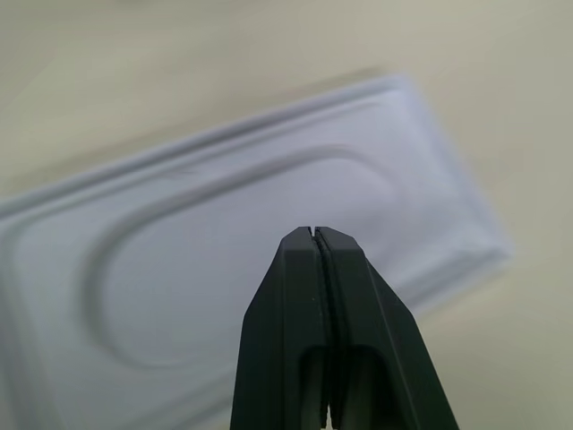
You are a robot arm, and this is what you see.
Question: What distance is pixel (400, 159) from the camera at? A rough figure will do.
Answer: It's roughly 6 inches from the lens.

Question: Q: distance between pixel (449, 252) and pixel (407, 313)? A rough figure will do.
Answer: Close to 4 inches.

Question: Can you tell me which is farther away, pixel (101, 197) or pixel (407, 313)?
Answer: The farther one is pixel (101, 197).

Question: Could you estimate how far pixel (449, 252) is from the camera? A rough figure will do.
Answer: That's 6 inches.

Question: Let me know the depth of pixel (413, 86). A rough figure will do.
Answer: The camera is 7 inches from pixel (413, 86).

Question: Checking: how far is pixel (413, 86) from pixel (101, 197)? A rough figure will do.
Answer: Best guess: 6 inches.

Question: distance from pixel (400, 159) to pixel (18, 249)? A rough figure will do.
Answer: Just about 6 inches.

Question: How far into the scene is pixel (95, 309), counting from the camera? A rough figure will do.
Answer: 4 inches or so.

